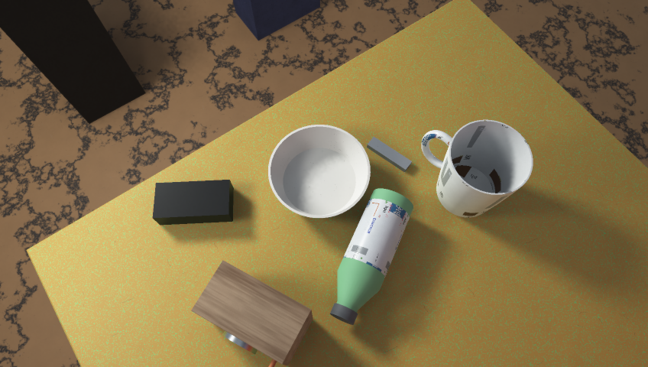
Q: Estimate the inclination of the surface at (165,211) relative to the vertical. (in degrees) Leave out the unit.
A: 90
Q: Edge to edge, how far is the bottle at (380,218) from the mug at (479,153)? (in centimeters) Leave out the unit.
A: 4.3
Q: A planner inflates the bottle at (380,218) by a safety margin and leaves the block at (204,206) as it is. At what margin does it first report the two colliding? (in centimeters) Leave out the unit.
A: 15.3
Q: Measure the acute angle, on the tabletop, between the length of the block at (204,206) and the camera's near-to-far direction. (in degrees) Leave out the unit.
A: 87
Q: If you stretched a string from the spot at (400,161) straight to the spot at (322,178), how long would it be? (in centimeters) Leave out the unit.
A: 10.9
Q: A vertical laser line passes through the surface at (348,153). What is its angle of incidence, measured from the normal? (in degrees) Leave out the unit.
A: 69
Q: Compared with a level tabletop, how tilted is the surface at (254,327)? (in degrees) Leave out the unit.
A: 0
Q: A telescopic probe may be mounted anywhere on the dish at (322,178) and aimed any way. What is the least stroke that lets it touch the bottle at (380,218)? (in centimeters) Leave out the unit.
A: 1.1
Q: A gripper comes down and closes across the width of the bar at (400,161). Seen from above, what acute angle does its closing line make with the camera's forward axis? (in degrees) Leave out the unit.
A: 37
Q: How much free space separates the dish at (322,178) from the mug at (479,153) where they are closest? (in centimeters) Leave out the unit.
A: 7.1
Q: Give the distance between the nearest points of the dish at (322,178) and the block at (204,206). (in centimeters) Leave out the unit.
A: 5.4
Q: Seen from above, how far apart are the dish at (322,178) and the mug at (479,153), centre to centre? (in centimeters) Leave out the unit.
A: 19.7
